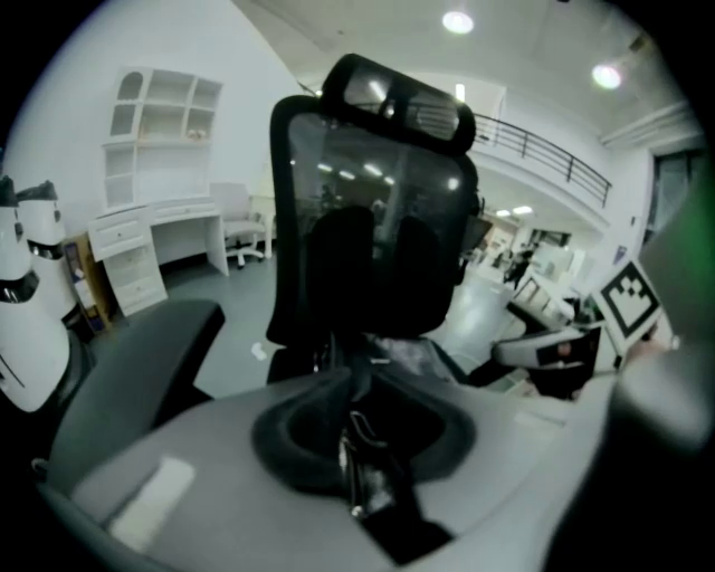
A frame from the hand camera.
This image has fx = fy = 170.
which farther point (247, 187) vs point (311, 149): point (247, 187)
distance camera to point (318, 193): 0.282 m
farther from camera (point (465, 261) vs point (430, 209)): point (465, 261)
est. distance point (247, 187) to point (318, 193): 2.150 m
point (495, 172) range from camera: 2.451 m
